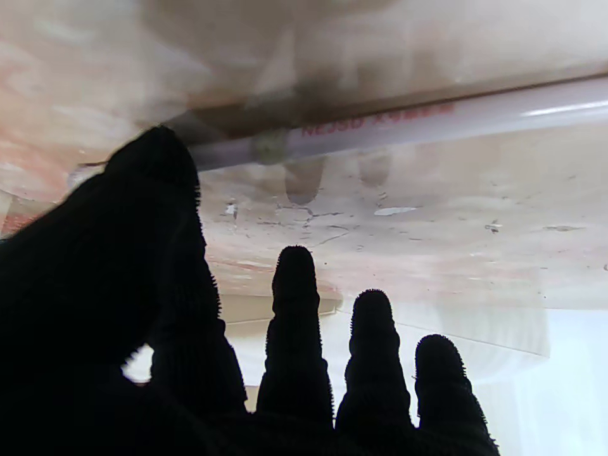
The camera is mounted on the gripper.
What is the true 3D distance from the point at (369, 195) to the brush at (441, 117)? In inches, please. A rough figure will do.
2
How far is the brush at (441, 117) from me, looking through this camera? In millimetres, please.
80
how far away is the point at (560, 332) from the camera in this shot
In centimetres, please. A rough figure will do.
43
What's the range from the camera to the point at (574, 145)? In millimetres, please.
94
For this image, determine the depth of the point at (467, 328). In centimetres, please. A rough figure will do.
46
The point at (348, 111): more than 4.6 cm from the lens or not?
yes
